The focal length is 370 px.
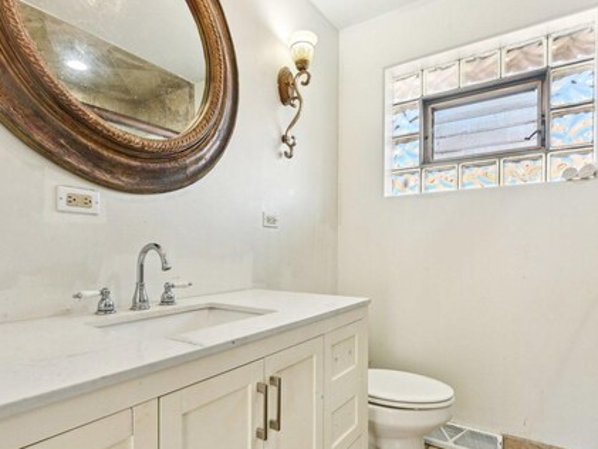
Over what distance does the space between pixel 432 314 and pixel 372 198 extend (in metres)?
0.75

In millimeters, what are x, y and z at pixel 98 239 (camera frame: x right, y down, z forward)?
(-603, 47, 1101)

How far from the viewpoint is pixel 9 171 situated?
924 millimetres

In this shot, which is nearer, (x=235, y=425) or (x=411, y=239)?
(x=235, y=425)

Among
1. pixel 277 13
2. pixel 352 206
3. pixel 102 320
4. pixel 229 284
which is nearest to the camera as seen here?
pixel 102 320

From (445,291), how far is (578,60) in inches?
50.0

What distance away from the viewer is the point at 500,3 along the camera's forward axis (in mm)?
2001

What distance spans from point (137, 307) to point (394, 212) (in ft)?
5.07

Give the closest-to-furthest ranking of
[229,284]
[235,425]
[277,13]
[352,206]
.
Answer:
[235,425]
[229,284]
[277,13]
[352,206]

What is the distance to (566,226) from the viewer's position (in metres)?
1.77

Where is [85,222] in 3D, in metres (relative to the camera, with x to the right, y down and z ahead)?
(-0.62, 0.00, 1.07)

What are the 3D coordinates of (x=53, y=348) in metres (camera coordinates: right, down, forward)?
(-0.45, 0.23, 0.66)

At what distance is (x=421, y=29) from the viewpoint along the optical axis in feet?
7.25

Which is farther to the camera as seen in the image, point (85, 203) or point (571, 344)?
point (571, 344)

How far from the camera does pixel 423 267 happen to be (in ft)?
6.87

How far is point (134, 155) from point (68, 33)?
371 millimetres

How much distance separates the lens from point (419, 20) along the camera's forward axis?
87.2 inches

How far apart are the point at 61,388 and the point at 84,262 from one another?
0.66m

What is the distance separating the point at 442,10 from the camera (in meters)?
2.15

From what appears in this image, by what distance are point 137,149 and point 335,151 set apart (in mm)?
1459

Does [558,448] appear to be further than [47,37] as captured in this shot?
Yes

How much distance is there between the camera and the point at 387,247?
2215 mm

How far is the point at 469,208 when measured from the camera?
1.99 metres
